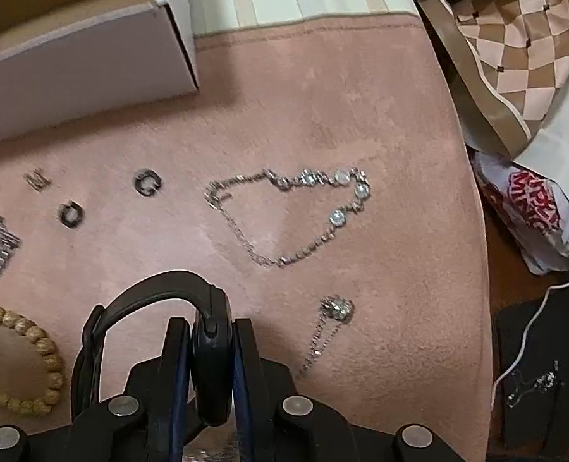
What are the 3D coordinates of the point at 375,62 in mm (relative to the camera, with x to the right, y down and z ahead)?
(57, -97, 210)

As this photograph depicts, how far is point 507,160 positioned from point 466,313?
48.1 cm

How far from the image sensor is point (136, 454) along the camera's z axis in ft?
0.203

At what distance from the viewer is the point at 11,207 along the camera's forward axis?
0.618 feet

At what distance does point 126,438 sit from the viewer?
2.58 inches

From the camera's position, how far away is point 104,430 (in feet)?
0.204

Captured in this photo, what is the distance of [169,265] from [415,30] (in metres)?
0.206

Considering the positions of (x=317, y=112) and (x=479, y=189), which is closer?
(x=317, y=112)

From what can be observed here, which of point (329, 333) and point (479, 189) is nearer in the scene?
point (329, 333)

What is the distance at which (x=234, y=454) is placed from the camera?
161 mm

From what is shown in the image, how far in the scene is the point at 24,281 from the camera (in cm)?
17.8

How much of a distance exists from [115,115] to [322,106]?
117 millimetres

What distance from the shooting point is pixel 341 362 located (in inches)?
6.78

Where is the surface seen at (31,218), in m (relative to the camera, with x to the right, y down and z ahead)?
(-0.141, -0.007, 0.187)

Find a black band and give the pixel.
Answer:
[148, 291]

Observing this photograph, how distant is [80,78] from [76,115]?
37mm

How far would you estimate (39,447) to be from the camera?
0.190 ft

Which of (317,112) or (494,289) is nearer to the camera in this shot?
(317,112)
